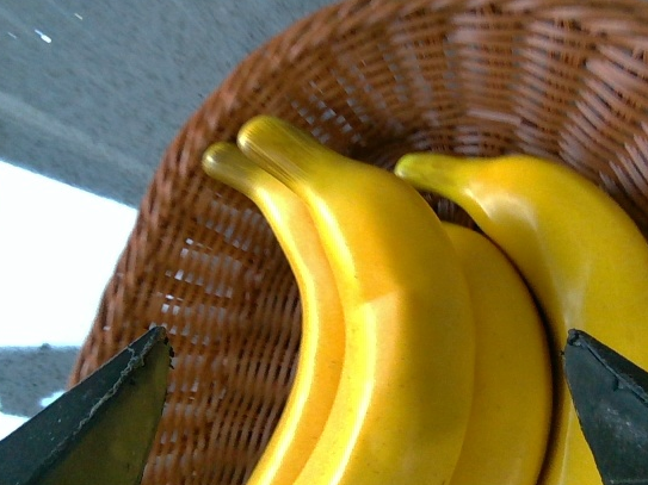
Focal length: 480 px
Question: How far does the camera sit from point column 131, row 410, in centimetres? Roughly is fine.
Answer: About 8 cm.

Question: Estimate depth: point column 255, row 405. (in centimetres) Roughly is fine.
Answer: 22 cm.

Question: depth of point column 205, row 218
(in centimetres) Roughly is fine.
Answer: The camera is 21 cm from point column 205, row 218.

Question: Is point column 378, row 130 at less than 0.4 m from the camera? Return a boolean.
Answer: true

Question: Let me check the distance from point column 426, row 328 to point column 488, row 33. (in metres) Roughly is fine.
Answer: Best guess: 0.11 m.

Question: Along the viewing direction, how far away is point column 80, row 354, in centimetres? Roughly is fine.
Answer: 19 cm, roughly.

